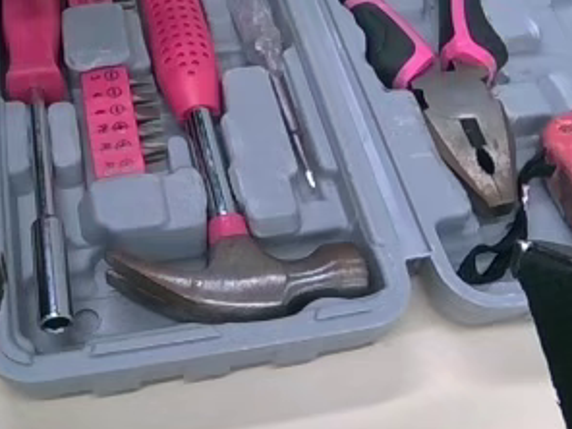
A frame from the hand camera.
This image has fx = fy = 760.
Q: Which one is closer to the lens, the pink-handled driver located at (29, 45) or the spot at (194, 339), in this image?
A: spot at (194, 339)
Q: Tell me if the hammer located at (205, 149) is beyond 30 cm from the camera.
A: nope
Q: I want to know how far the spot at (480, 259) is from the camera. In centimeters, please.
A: 23.9
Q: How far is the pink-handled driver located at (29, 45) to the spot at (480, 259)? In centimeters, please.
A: 16.3
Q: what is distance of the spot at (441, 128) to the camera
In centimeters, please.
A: 25.9
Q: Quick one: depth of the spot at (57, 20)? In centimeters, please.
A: 26.6
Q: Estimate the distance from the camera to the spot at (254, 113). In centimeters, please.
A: 25.4
